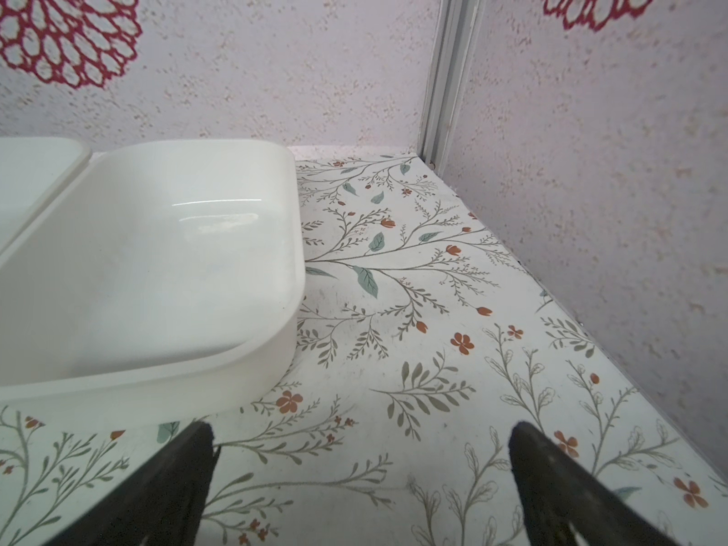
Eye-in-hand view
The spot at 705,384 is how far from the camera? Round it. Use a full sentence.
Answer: Looking through the camera, the spot at 705,384 is about 23 centimeters away.
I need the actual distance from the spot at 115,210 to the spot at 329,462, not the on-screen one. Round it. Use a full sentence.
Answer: Measured in 3D, the distance from the spot at 115,210 to the spot at 329,462 is 26 centimeters.
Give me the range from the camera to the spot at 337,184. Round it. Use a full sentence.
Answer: The distance from the camera to the spot at 337,184 is 39 centimeters.
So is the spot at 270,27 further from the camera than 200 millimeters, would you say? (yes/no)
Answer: Yes.
